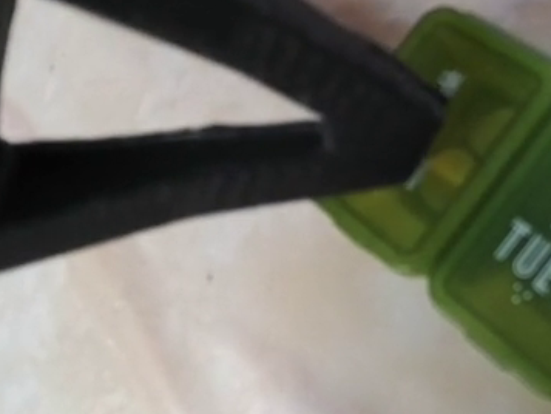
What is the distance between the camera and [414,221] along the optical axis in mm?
118

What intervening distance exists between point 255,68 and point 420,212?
39mm

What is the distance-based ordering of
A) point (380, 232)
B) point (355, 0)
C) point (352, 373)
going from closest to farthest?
point (380, 232), point (352, 373), point (355, 0)

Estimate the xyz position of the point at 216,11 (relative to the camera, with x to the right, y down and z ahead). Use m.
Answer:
(-0.007, -0.021, 0.085)

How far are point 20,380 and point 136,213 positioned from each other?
103 millimetres

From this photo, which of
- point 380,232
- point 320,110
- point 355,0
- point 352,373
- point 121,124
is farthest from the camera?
point 121,124

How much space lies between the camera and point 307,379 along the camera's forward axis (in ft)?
0.49

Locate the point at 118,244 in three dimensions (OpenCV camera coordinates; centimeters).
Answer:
(-3.7, 0.9, 18.5)

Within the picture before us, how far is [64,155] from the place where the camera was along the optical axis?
109mm

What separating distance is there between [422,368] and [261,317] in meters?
0.04

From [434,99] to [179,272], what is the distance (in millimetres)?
85

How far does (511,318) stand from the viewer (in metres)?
0.11

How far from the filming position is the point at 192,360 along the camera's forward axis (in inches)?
6.46

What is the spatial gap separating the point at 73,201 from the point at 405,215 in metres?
0.05

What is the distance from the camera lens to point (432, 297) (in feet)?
0.37

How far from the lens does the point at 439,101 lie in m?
0.11

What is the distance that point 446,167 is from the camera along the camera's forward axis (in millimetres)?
118

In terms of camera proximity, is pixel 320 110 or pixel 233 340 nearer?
pixel 320 110

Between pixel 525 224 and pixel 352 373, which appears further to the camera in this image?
pixel 352 373

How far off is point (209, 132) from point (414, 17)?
6.7 cm

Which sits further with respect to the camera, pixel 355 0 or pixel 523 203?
pixel 355 0

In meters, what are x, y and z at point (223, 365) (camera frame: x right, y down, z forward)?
(-0.011, 0.032, 0.160)

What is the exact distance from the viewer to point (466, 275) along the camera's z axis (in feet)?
0.37
